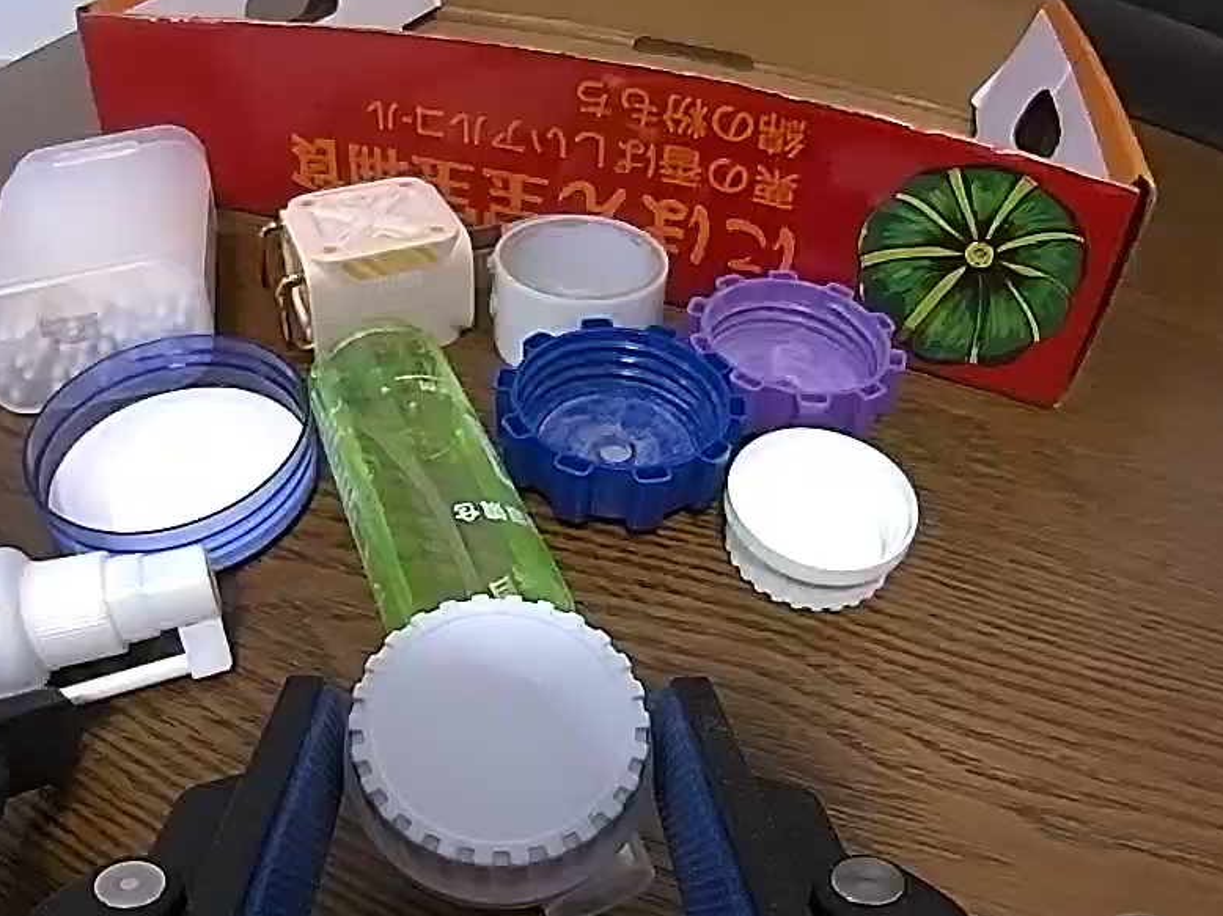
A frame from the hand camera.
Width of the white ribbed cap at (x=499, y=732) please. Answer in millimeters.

35

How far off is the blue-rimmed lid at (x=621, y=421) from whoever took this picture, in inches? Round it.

8

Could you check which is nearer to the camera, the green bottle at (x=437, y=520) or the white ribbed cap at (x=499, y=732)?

white ribbed cap

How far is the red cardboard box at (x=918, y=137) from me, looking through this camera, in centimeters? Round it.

20

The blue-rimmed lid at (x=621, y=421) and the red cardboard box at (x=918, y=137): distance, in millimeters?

98

